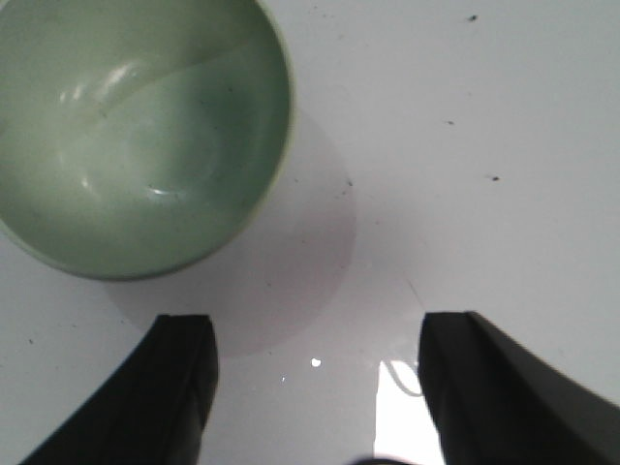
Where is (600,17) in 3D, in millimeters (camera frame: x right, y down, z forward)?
(147, -102, 241)

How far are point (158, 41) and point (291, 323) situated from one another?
0.159m

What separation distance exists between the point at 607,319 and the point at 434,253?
0.085 metres

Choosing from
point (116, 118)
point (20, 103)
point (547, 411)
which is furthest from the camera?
point (116, 118)

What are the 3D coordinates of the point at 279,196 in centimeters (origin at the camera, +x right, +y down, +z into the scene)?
(-1.4, -1.3, 24.1)

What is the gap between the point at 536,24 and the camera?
0.242 metres

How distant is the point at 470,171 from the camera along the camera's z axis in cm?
23.6

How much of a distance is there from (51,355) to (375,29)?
0.760 ft

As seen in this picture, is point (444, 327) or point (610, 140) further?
point (610, 140)

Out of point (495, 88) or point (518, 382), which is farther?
point (495, 88)

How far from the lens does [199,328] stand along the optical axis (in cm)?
10.4

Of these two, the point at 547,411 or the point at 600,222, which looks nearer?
the point at 547,411

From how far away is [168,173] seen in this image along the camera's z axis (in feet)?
0.804

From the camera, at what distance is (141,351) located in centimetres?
9.7

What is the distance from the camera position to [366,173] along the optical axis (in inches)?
9.42

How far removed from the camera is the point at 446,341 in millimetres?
98

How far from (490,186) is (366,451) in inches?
5.54

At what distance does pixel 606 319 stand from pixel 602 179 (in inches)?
2.61

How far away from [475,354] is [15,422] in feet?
0.790

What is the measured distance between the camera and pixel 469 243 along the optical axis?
0.233 metres

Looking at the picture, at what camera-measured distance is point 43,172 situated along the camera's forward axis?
22.8 centimetres

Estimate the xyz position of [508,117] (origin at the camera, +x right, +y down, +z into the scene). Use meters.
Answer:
(0.100, -0.051, 0.238)

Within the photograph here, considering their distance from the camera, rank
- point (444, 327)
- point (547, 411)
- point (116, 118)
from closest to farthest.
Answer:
point (547, 411), point (444, 327), point (116, 118)
